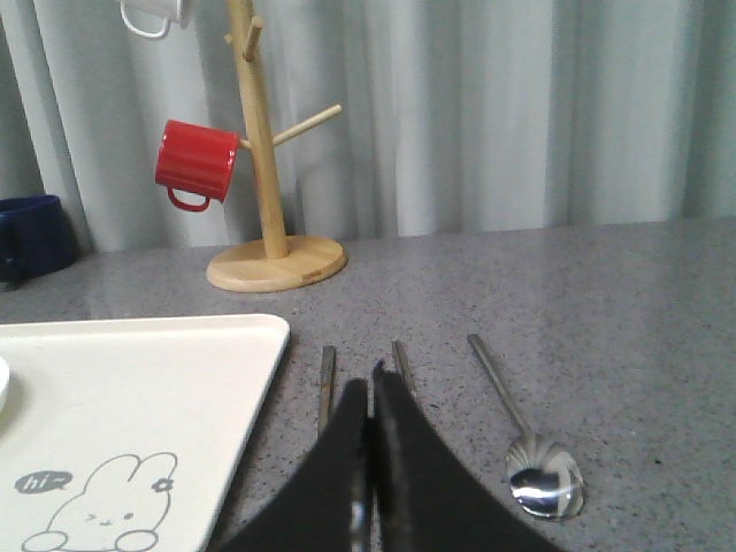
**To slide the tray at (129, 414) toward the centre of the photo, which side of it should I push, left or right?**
Left

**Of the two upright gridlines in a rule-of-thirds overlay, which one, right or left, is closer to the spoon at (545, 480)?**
Right

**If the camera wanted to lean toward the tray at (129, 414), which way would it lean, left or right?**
Left

